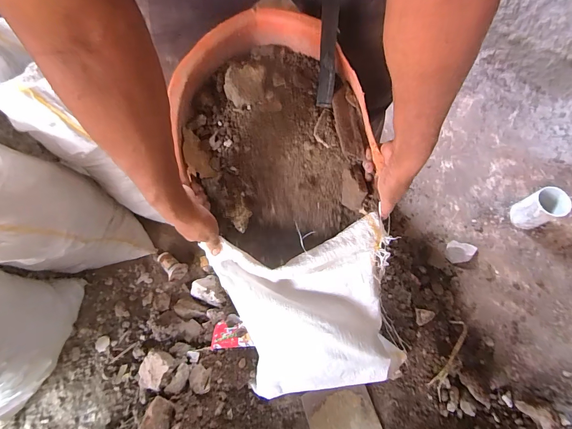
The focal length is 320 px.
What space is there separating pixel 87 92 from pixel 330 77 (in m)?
0.340

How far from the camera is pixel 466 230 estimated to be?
0.999 m

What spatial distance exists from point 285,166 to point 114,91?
0.303m

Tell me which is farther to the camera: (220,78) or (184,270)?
(184,270)

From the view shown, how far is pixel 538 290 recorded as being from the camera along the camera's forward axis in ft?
2.915

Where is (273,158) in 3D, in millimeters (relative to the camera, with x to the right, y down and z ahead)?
(-21, -94, 532)

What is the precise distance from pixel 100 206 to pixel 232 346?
525 millimetres

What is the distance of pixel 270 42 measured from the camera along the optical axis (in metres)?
0.534

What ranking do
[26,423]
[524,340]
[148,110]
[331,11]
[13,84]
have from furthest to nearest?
[524,340]
[26,423]
[13,84]
[331,11]
[148,110]

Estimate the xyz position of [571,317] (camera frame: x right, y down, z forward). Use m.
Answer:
(0.757, 0.273, 0.841)

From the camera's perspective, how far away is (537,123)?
1086mm

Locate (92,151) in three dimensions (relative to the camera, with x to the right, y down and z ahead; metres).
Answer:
(-0.442, -0.144, 0.720)

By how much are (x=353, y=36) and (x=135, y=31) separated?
1.373ft

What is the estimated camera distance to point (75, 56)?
0.809ft

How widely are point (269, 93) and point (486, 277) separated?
0.834 meters

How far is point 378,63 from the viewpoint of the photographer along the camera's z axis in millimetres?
591

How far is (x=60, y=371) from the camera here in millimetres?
819

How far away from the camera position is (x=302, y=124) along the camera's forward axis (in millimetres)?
520

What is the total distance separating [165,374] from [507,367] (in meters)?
0.873

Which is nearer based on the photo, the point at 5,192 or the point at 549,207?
the point at 5,192

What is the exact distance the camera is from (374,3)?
20.26 inches

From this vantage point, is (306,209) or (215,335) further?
(215,335)

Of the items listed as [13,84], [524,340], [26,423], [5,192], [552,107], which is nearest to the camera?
[13,84]
